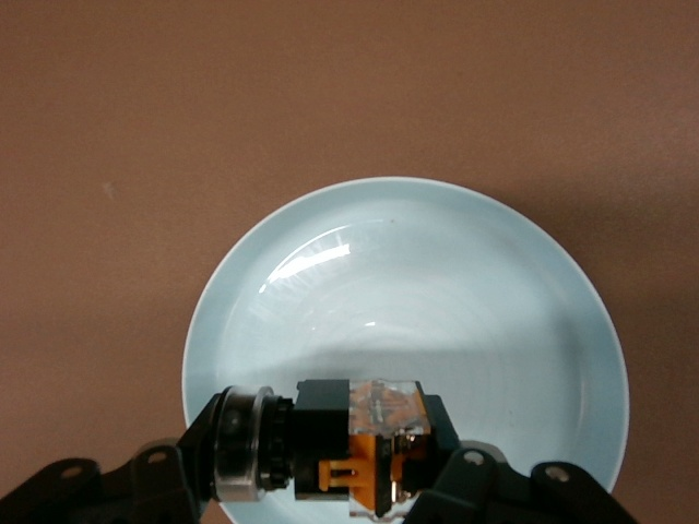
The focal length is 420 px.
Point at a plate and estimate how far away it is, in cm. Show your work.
Position in the image: (397, 278)
Edges: (206, 285), (620, 350)
Size in the image = sqrt((620 - 206)**2 + (350 - 285)**2) = 419 px
Real size ~ 17.0 cm
Depth = focal length * real size / size in the image = 420 * 17.0 / 419 = 17.0 cm
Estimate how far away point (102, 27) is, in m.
0.208
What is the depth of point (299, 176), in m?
0.196
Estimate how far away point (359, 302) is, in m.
0.191
